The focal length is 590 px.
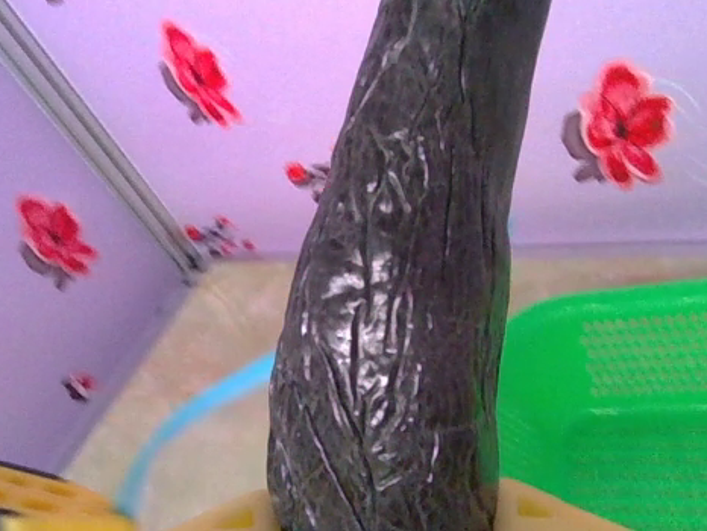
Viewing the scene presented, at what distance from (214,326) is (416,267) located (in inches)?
26.48

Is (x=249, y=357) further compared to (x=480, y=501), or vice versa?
(x=249, y=357)

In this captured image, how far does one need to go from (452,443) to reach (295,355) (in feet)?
0.07

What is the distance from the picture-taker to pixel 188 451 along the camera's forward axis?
581 millimetres

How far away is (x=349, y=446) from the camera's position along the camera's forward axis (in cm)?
6.8

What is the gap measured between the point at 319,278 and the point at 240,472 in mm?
510

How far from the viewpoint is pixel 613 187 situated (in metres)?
0.53

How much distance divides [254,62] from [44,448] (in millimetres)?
520

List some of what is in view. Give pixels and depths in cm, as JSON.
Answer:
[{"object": "dark vegetable", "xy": [411, 225], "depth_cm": 6.9}]

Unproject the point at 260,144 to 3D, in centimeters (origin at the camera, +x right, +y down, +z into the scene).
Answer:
(-10.4, -13.5, 67.1)

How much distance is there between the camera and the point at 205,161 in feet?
2.40

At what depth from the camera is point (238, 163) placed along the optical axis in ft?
2.32

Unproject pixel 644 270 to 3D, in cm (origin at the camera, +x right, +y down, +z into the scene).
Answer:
(25.9, 0.5, 51.7)

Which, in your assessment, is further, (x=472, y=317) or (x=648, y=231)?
(x=648, y=231)

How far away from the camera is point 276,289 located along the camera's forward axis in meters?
0.72

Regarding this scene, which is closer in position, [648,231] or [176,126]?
[648,231]

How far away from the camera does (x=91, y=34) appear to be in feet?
2.14

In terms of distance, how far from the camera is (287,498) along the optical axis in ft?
0.24
